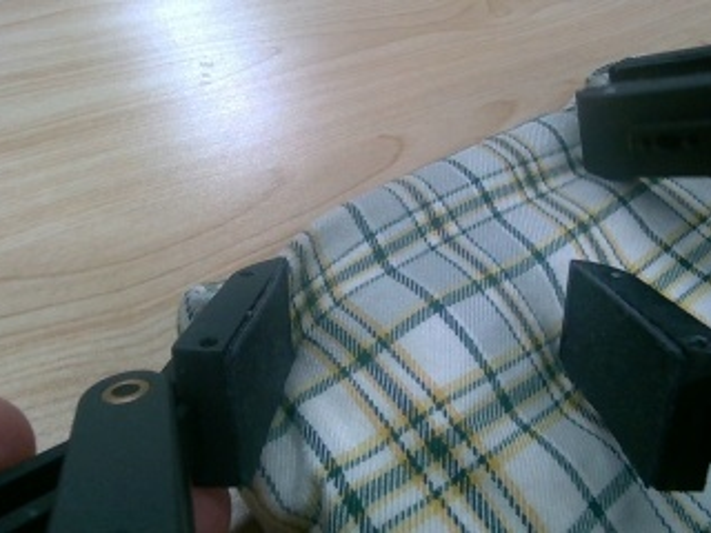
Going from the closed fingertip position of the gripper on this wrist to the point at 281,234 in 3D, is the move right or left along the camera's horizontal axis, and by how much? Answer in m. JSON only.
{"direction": "left", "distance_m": 0.037}

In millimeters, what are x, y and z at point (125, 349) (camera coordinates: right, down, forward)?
(-54, 20, 117)

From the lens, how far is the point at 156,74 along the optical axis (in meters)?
0.176

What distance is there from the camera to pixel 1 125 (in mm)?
158

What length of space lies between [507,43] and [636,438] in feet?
0.589

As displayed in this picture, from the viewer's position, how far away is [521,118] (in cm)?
17.3

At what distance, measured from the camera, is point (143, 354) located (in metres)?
0.117

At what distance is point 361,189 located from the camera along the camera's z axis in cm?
14.9

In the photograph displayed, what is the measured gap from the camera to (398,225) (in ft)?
0.371

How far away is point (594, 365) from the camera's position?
8.3 cm

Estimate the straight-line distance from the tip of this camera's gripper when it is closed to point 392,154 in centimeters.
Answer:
6.4

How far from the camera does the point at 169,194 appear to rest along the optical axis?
0.145m

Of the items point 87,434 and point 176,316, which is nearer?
point 87,434

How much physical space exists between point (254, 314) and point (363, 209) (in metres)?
0.045

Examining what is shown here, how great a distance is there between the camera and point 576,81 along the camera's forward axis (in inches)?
7.44

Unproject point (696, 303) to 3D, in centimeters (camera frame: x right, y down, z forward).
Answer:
(8.5, 0.9, 11.5)

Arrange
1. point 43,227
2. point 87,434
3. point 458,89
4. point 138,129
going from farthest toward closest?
point 458,89 → point 138,129 → point 43,227 → point 87,434

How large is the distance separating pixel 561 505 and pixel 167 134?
150 millimetres

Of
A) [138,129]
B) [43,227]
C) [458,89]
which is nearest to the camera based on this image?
[43,227]

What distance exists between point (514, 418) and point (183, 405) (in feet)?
0.197

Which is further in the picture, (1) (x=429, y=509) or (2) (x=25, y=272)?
(2) (x=25, y=272)

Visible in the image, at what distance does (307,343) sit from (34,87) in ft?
0.472

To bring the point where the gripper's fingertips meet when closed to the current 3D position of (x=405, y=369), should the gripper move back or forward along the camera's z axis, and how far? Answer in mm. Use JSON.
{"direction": "back", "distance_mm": 21}

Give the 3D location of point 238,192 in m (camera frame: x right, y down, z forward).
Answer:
(-0.035, -0.022, 0.147)

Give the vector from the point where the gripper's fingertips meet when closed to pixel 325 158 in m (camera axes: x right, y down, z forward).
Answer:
(-0.026, -0.042, 0.043)

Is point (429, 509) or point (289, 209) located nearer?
point (429, 509)

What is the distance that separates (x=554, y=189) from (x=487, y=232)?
3.9cm
